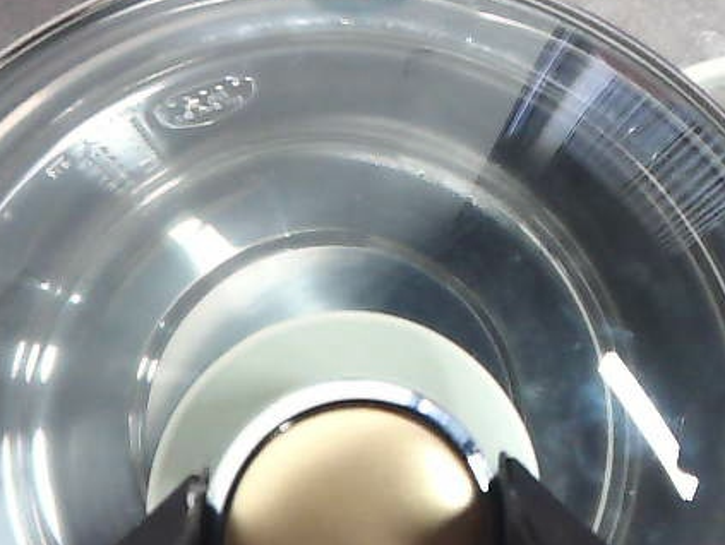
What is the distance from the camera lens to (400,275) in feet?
0.91

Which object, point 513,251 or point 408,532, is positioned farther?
point 513,251

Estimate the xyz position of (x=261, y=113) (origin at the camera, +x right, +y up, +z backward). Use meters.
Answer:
(-0.027, 0.043, -0.214)

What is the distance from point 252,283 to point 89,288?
55 millimetres

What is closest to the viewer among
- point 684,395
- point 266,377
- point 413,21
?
point 266,377

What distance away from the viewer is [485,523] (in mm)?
114

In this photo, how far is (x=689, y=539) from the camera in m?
0.22

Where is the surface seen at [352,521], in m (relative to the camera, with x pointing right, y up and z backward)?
(-0.002, -0.037, -0.114)

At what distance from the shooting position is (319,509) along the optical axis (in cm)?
11.5

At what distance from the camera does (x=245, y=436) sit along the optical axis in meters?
0.12

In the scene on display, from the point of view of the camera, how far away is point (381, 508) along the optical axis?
0.12 meters

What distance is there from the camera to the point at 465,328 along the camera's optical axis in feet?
0.93

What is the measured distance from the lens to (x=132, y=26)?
0.18 meters

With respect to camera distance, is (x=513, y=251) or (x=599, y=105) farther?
(x=513, y=251)

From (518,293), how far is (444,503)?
0.17 m

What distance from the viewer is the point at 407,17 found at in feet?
0.63

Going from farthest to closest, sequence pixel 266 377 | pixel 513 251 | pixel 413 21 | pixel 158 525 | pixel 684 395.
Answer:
pixel 513 251 > pixel 684 395 > pixel 413 21 > pixel 266 377 > pixel 158 525

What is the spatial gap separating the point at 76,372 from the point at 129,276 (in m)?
0.03

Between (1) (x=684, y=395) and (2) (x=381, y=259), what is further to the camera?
(2) (x=381, y=259)

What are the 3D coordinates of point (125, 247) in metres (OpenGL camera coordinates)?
(-0.071, 0.007, -0.234)

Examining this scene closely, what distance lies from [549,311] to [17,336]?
16.8cm

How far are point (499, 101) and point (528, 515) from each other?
13.0cm

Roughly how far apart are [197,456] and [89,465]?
0.429 feet
